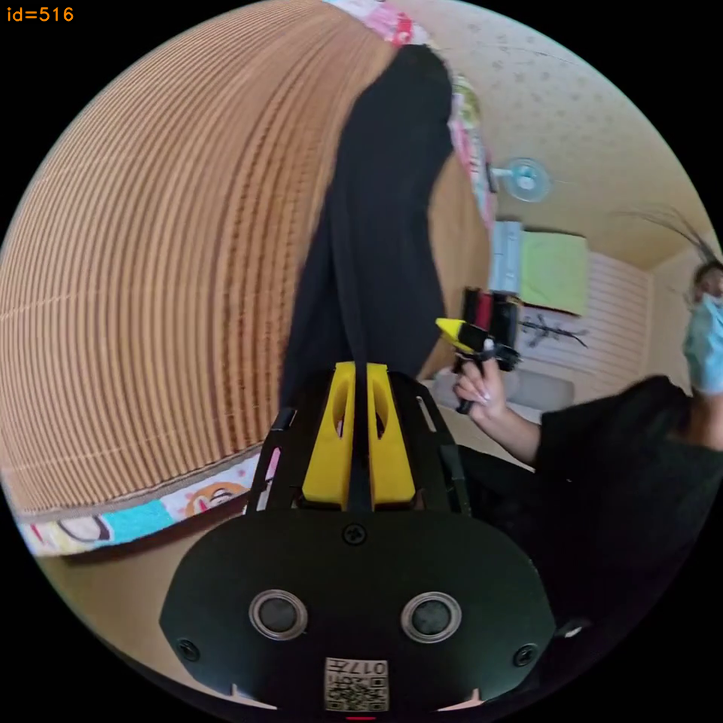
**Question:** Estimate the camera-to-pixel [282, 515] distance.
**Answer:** 4.8 centimeters.

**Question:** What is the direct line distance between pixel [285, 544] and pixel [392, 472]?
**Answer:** 4.1 centimeters.

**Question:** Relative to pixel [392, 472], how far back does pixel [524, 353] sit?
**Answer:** 213.1 centimeters.

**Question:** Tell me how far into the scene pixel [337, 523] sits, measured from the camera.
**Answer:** 4.8 centimeters.

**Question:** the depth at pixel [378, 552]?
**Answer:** 4.1 centimeters.

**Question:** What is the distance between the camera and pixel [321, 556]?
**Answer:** 4.0 centimeters.

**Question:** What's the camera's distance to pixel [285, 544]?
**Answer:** 4.2 centimeters.

